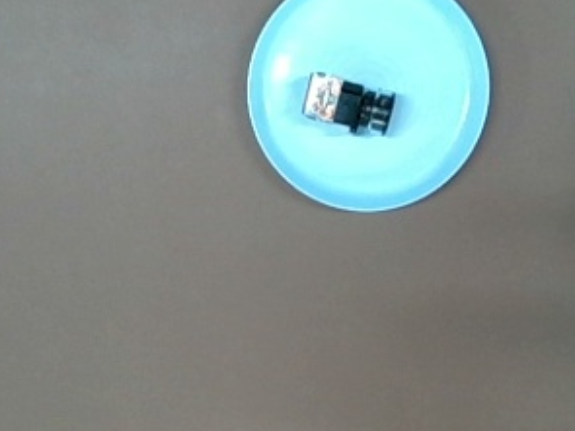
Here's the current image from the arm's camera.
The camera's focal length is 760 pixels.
Q1. The blue plate located at (371, 24) width?
A1. In reality, the blue plate located at (371, 24) is 7.3in wide.

